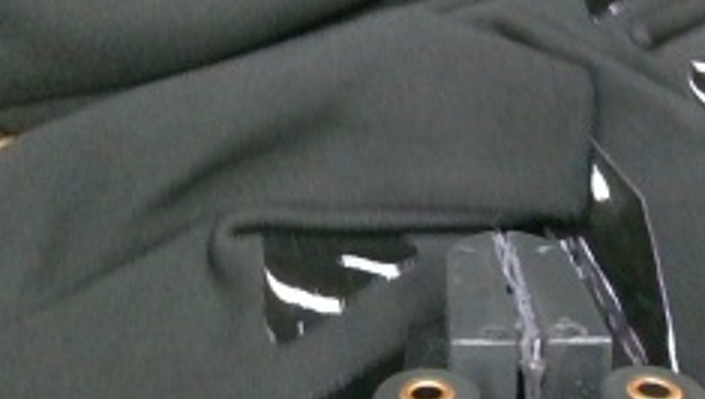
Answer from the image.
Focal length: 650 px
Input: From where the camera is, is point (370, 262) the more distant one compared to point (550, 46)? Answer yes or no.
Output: no
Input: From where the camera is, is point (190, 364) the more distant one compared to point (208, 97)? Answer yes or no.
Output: no
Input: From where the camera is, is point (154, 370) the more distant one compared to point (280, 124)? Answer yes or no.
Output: no
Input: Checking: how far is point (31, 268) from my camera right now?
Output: 119 mm
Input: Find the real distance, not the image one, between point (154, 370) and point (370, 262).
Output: 37 mm
